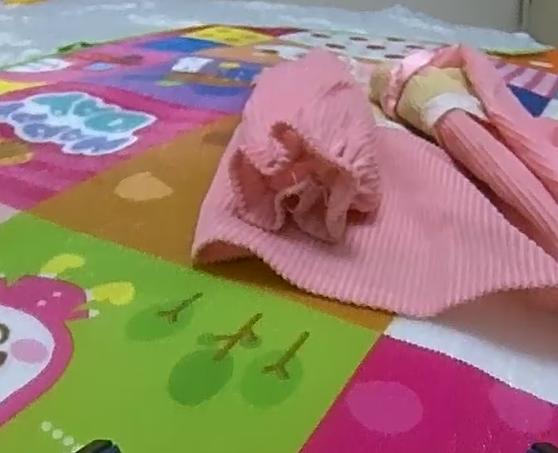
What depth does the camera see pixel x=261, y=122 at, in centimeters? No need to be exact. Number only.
28
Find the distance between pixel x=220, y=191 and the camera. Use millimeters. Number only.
284
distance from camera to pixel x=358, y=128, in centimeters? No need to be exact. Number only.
30
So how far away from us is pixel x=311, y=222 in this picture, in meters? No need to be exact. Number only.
0.27
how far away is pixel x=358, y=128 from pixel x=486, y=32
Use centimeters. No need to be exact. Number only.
113
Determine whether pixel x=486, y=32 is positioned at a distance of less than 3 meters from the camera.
yes
